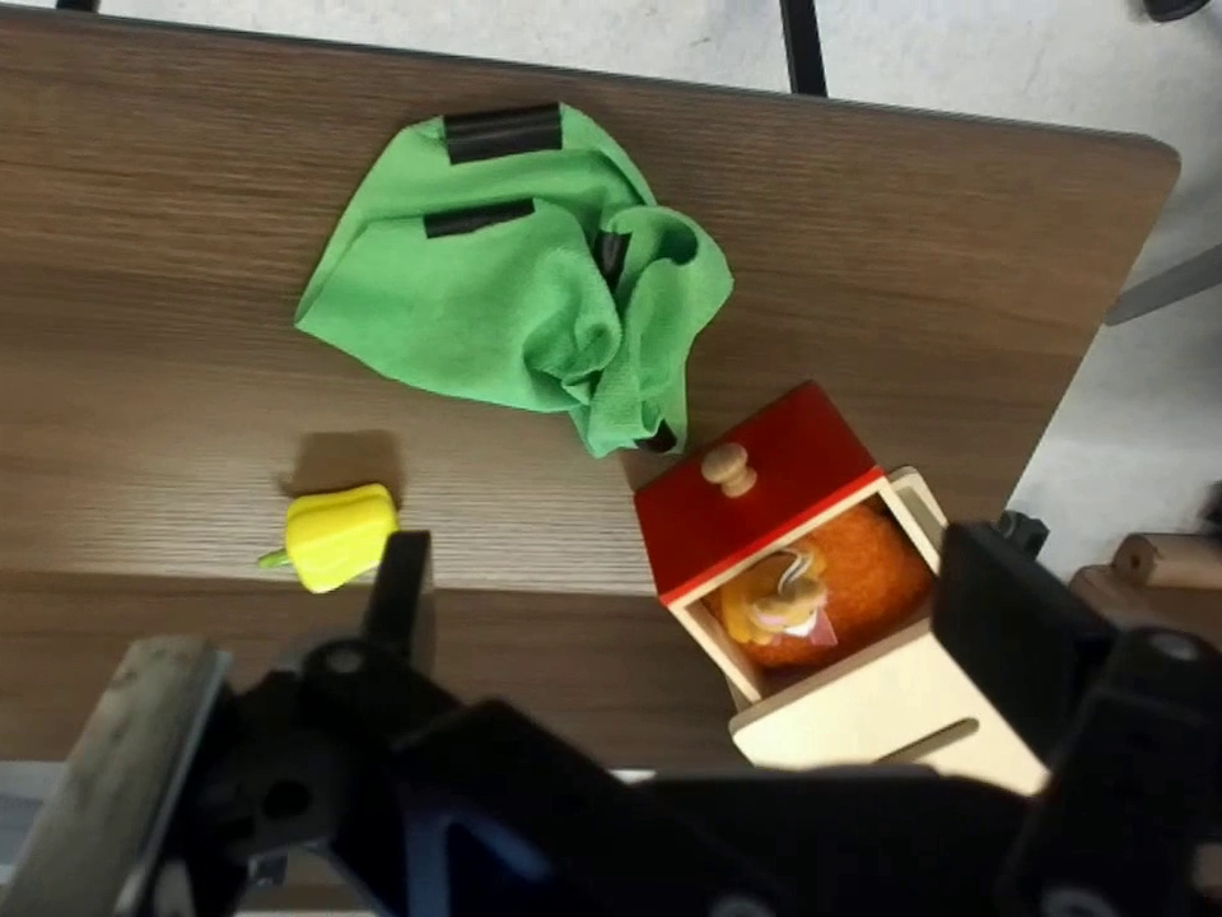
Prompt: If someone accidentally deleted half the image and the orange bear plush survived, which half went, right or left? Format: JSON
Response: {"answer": "left"}

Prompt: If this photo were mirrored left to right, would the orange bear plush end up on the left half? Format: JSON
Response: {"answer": "yes"}

